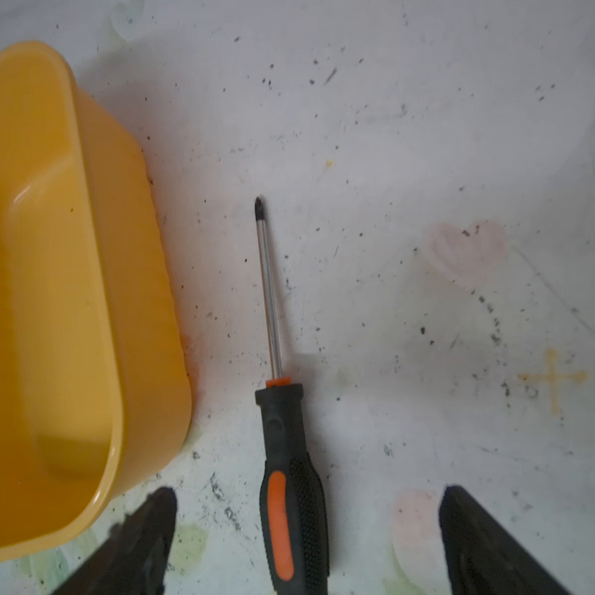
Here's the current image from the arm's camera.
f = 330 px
1. Cutting away the image from the top down, is the thin shaft at 260,207 gone before the screwdriver at 293,494?
a) yes b) no
a) yes
2. Zoomed in at the bottom of this image and scrolling up, which of the thin shaft at 260,207 or the screwdriver at 293,494 comes into view first?
a) the thin shaft b) the screwdriver
b) the screwdriver
